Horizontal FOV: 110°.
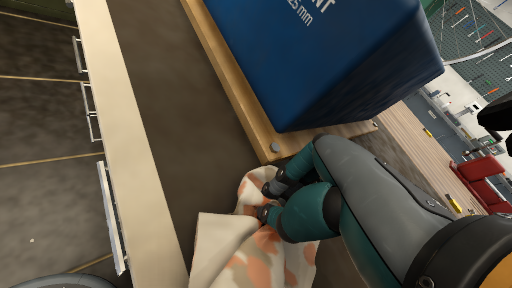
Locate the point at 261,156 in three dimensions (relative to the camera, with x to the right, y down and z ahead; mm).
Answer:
(7, 15, 224)

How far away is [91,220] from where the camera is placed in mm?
778

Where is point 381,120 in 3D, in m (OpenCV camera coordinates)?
(0.437, -0.082, 0.635)

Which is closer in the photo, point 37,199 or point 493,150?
point 37,199

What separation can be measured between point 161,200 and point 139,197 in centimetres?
1.6

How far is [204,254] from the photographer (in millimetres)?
125

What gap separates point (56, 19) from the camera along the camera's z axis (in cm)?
116.8

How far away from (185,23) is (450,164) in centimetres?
121.2

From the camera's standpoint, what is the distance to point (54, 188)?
0.769 m

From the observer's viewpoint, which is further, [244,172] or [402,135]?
[402,135]

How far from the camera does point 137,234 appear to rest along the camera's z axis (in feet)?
0.425

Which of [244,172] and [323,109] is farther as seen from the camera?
[323,109]

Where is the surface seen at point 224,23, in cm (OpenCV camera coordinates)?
(-5.0, -19.0, 28.8)

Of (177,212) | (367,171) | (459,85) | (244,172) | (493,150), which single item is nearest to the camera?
(367,171)

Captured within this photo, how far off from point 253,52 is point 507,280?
268 mm

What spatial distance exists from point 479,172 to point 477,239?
1.183 metres

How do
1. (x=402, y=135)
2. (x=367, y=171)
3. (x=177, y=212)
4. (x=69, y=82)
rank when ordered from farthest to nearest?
(x=69, y=82)
(x=402, y=135)
(x=177, y=212)
(x=367, y=171)

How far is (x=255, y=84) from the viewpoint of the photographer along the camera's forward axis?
256 millimetres

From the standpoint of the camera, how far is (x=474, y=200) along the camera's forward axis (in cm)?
76.6

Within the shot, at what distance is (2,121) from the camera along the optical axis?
0.790 m

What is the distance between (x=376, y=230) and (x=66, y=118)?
4.344ft

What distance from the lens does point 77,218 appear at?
759 millimetres

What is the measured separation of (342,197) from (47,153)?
3.981 ft
